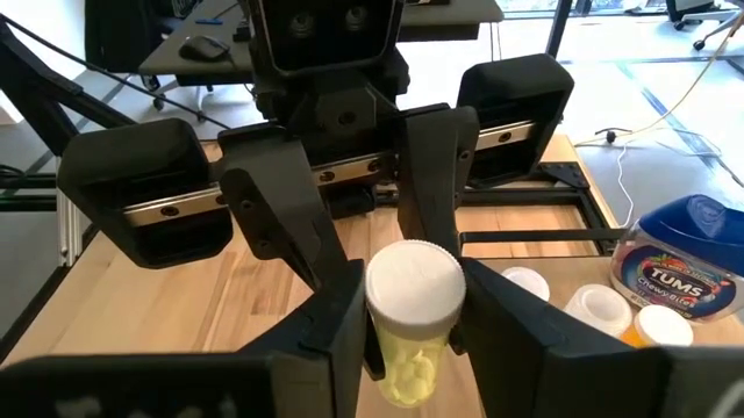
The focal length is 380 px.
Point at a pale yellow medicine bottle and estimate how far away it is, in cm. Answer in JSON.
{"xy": [414, 285], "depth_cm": 9.4}
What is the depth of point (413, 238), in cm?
14.3
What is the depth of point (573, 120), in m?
2.232
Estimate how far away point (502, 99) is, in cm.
15.2
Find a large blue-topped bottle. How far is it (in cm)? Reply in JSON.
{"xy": [678, 259], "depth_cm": 24.0}
